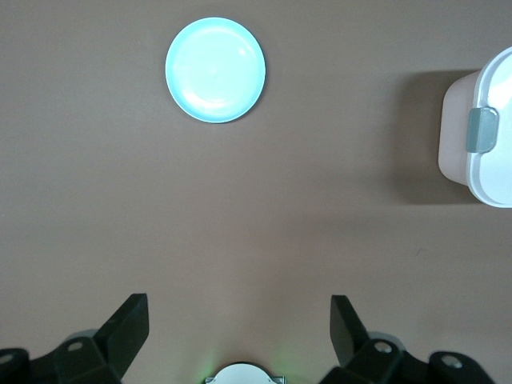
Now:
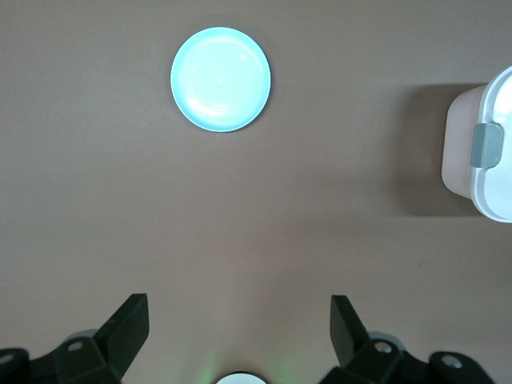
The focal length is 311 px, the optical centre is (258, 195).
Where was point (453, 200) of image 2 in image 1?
[450, 188]
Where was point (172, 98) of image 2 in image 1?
[167, 90]
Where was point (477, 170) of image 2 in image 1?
[472, 155]
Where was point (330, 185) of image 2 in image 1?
[326, 174]
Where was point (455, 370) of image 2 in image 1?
on the gripper
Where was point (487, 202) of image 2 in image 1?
[483, 188]
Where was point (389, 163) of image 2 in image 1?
[385, 152]
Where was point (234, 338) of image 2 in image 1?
[233, 329]
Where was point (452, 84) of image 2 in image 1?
[448, 71]
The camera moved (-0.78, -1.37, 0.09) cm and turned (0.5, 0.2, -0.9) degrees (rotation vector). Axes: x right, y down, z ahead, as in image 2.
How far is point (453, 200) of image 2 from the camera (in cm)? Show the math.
In image 1: (450, 188)
Lens distortion: small
Without the rotation = (450, 188) rotated by (-0.5, -0.2, 0.9) degrees = (449, 194)
Parallax in y = 194 - 200 = -6 px, too small to triangulate
Depth: about 62.5 cm
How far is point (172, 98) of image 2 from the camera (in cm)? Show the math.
In image 1: (167, 90)
Lens distortion: small
Without the rotation = (167, 90) rotated by (-0.5, -0.2, 0.9) degrees = (168, 91)
Parallax in y = 91 - 98 = -7 px, too small to triangulate
Depth: about 59.5 cm
